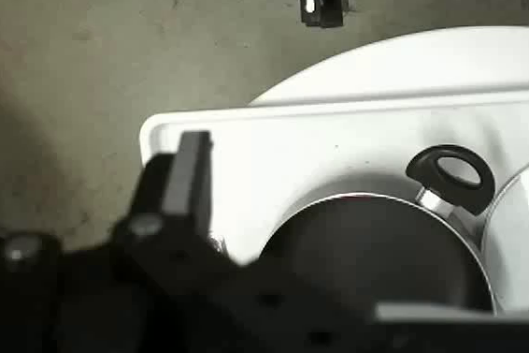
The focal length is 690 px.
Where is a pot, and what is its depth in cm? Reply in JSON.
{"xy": [376, 238], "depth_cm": 79.5}
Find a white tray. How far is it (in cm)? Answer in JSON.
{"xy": [289, 149], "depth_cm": 80.1}
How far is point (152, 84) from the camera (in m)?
1.844
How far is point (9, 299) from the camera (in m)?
0.096
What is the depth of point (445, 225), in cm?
77.2
